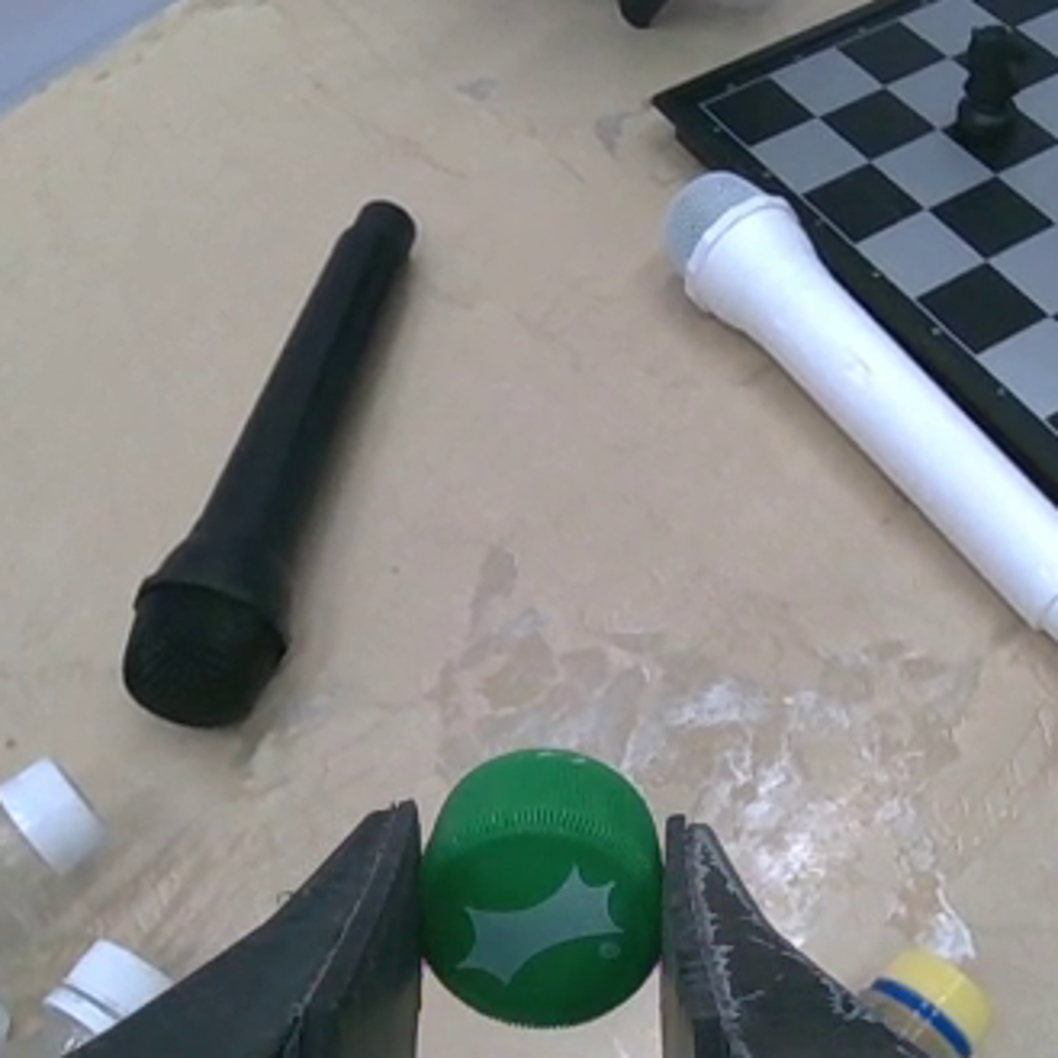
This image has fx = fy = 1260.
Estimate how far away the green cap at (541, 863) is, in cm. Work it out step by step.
Real span ≈ 3.1 cm
Opposite edges: (541, 750), (541, 1027)
Apparent span = 1027 - 750 = 277 px
Depth = focal length · real span / apparent span = 1260 · 3.1 / 277 = 14.1 cm
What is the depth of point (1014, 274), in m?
0.47
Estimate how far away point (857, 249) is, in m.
0.48
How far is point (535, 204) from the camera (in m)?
0.54
